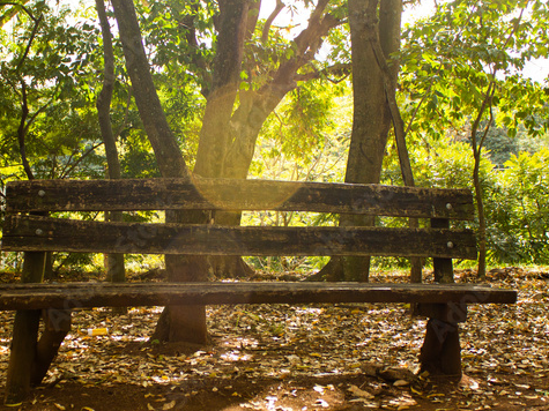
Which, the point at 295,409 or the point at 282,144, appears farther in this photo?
the point at 282,144

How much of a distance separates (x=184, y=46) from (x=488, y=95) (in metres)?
4.42

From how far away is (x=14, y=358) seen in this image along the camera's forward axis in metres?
3.77

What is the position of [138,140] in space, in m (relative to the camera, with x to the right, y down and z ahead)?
(-2.74, -1.29, 12.91)

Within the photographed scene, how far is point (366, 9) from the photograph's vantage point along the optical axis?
7616 mm

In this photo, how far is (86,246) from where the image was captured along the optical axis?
3906 mm

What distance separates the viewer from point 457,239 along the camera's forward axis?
4634mm

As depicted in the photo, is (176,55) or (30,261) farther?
(176,55)

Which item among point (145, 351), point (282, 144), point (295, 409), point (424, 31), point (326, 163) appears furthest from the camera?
point (326, 163)

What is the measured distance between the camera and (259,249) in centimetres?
418

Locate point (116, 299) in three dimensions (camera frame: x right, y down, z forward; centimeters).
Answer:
(-90, 54, 359)

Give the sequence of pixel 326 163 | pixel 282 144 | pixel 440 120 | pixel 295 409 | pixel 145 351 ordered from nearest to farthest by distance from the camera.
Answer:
1. pixel 295 409
2. pixel 145 351
3. pixel 440 120
4. pixel 282 144
5. pixel 326 163

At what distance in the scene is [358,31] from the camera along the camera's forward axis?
7.68 meters

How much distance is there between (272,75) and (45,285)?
30.4ft

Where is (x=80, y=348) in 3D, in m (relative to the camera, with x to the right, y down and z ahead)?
(-1.58, 1.16, 5.08)

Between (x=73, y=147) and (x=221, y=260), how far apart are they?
5.63m

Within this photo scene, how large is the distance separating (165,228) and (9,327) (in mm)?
2938

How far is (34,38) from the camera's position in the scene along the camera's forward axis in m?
11.7

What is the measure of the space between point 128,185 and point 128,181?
0.03 m

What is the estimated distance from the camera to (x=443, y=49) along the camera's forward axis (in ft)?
27.9

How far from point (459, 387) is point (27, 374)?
2741mm

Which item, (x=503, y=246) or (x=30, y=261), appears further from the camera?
(x=503, y=246)

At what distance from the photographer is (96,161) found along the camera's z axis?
15611mm
